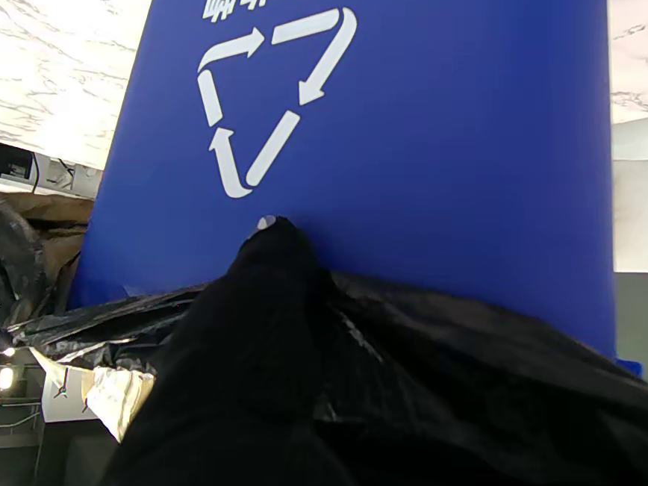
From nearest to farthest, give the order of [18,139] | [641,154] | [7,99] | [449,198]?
[449,198], [641,154], [7,99], [18,139]

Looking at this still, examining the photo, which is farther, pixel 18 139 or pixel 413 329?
pixel 18 139

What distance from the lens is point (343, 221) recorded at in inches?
5.62

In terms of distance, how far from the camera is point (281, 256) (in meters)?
0.12

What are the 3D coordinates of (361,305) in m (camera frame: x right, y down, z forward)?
(0.010, 0.017, 0.109)

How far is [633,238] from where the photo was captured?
47.4 cm

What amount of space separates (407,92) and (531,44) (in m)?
0.04

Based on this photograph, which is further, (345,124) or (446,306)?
(345,124)

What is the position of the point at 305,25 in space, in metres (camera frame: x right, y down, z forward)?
(-0.008, -0.094, 0.180)

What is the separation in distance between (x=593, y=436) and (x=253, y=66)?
0.621ft

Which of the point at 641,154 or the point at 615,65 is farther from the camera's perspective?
the point at 641,154

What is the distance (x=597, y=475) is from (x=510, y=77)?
0.11m

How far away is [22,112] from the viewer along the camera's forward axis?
0.63 meters

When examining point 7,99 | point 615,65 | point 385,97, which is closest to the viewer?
point 385,97

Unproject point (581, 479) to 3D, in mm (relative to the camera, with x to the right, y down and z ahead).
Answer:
(51, 47, 76)

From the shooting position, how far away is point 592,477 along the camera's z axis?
7.5cm

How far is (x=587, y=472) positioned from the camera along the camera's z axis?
7.6 cm

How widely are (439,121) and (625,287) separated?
0.48 meters

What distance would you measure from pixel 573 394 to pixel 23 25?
51.4 centimetres

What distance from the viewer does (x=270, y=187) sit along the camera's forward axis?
168 mm

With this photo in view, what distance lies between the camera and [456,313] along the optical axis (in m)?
0.10

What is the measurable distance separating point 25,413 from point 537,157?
6.60 m

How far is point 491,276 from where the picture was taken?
114mm
